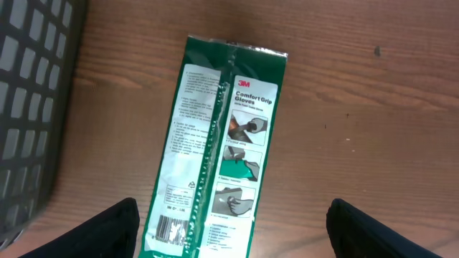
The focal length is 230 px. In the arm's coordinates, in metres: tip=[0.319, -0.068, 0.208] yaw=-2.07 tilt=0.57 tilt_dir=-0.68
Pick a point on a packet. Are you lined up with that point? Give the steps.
Packet: at (199, 225)
Spot straight below the gripper: (211, 171)
Offset right in the picture ≈ -0.014 m
Offset up in the picture ≈ -0.069 m
Picture right, in the arm's axes = (cos(yaw), sin(yaw)) = (cos(-2.07), sin(-2.07)) = (-0.479, -0.878)
Picture up, in the arm's axes = (-sin(yaw), cos(yaw)) = (0.878, -0.479)
Move = offset right × picture right + offset up × picture up = -0.014 × (-0.479, -0.878) + (-0.069) × (0.878, -0.479) = (-0.054, 0.045) m
Goal = tip + move = (0.319, -0.068) + (-0.054, 0.045) = (0.265, -0.023) m
Length of the move = √((-0.054)² + 0.045²) = 0.070 m
Lined up (within 0.02 m)? 0.070 ≥ 0.02, so no
